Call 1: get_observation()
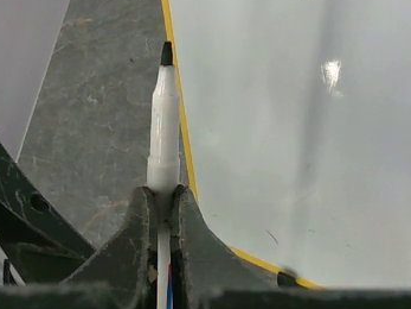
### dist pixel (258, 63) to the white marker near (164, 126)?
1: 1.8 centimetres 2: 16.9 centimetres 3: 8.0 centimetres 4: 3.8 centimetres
2: 16.9 centimetres

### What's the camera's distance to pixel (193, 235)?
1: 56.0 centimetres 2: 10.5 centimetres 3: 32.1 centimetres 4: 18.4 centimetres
2: 10.5 centimetres

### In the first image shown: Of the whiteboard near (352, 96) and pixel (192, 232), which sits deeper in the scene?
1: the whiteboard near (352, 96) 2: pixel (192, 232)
1: the whiteboard near (352, 96)

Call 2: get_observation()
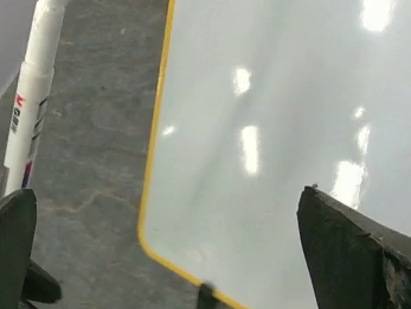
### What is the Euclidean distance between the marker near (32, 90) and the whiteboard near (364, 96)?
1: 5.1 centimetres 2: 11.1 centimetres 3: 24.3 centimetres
3: 24.3 centimetres

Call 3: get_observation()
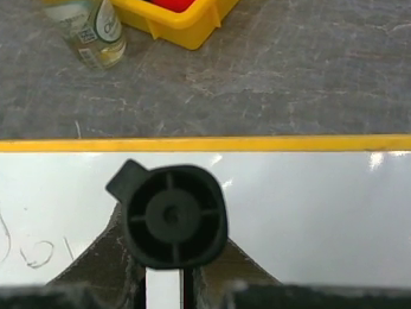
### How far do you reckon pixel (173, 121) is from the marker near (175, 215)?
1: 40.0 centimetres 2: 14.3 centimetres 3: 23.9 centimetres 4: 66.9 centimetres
1: 40.0 centimetres

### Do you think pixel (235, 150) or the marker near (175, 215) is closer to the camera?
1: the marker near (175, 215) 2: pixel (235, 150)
1: the marker near (175, 215)

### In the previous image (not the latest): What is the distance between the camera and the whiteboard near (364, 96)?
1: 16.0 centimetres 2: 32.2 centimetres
2: 32.2 centimetres

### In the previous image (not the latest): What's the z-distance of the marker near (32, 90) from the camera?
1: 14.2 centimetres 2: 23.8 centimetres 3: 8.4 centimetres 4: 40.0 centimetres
1: 14.2 centimetres

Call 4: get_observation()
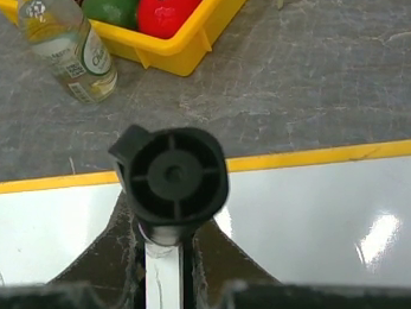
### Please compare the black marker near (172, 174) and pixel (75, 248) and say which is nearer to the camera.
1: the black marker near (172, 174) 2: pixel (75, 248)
1: the black marker near (172, 174)

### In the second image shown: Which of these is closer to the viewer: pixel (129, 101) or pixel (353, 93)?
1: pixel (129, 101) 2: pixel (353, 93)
2: pixel (353, 93)

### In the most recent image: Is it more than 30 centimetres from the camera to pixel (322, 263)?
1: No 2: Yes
1: No

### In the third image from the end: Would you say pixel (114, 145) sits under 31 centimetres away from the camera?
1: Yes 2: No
2: No

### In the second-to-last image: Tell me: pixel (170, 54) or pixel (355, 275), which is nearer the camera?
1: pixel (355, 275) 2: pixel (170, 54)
1: pixel (355, 275)

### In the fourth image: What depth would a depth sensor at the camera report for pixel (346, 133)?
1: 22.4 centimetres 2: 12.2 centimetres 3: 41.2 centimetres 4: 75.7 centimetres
3: 41.2 centimetres

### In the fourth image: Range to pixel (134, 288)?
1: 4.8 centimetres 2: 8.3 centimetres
2: 8.3 centimetres

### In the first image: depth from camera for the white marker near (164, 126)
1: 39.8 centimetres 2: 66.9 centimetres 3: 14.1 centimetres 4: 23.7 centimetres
3: 14.1 centimetres

